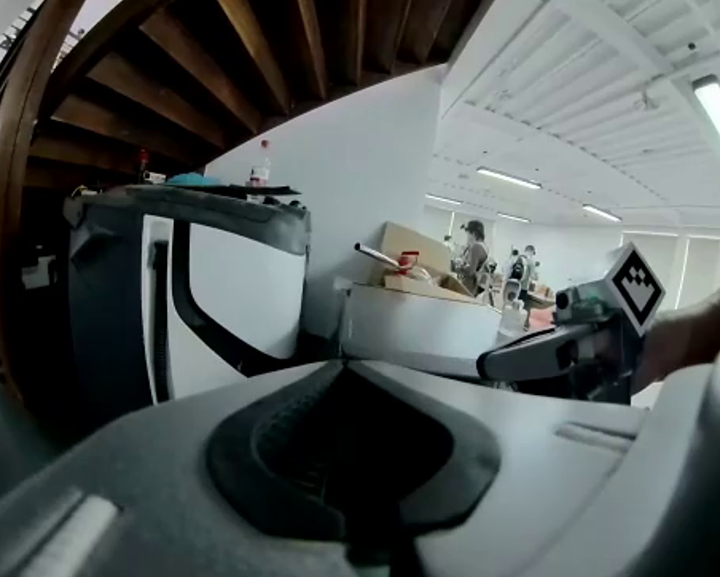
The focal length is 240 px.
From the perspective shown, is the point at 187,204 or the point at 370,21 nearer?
the point at 187,204

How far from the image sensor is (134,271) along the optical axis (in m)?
0.407

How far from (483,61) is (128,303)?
233.0cm

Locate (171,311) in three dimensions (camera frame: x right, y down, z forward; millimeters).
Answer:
(-420, 68, 455)

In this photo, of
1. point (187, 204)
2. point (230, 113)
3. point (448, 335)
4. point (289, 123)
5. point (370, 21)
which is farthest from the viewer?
point (289, 123)

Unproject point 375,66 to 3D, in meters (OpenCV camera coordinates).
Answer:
(0.145, -1.620, 1.307)

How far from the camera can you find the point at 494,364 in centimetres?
20.5

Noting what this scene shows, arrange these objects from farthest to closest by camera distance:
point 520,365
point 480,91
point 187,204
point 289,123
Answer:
point 480,91 > point 289,123 > point 187,204 > point 520,365

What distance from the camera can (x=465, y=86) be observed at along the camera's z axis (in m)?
1.529

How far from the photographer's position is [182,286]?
0.451 metres

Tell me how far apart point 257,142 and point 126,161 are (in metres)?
0.951

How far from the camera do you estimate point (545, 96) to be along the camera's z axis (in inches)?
60.75

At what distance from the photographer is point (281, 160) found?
1583 mm

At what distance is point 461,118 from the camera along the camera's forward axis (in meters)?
2.146

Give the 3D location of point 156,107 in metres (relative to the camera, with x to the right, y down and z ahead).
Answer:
(-1.013, -0.858, 0.731)

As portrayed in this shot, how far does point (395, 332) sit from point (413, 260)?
79.7 centimetres

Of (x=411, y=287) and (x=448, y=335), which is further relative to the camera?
(x=411, y=287)

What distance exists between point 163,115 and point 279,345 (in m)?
1.318

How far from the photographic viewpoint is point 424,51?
1224 millimetres

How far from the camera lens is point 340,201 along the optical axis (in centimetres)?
174.2

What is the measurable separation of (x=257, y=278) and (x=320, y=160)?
1453mm

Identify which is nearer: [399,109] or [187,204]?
[187,204]

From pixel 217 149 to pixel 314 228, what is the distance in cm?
101.1
